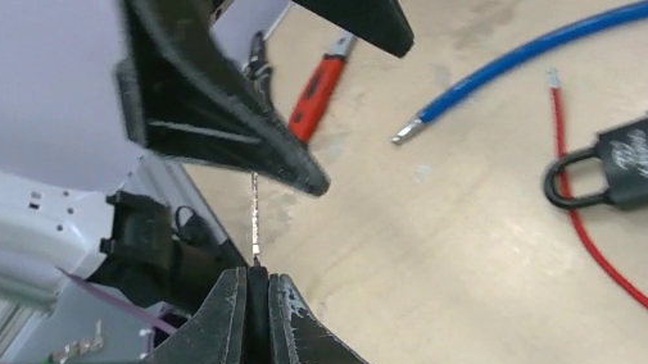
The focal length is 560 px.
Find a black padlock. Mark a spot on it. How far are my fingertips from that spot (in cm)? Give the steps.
Where the fingertips would meet: pixel (260, 291), depth ≈ 14.8 cm
Black padlock: pixel (644, 151), depth ≈ 33.1 cm
Ahead = object depth − fingertip depth = 33.1 − 14.8 = 18.3 cm
Right of the fingertips ≈ 22.8 cm
Down from the fingertips ≈ -5.0 cm
Distance = √(ahead² + right² + down²) = √(18.3² + 22.8² + (-5.0)²) = 29.7 cm
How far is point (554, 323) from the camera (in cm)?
35.2
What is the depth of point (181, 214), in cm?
68.8
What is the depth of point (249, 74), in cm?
70.5
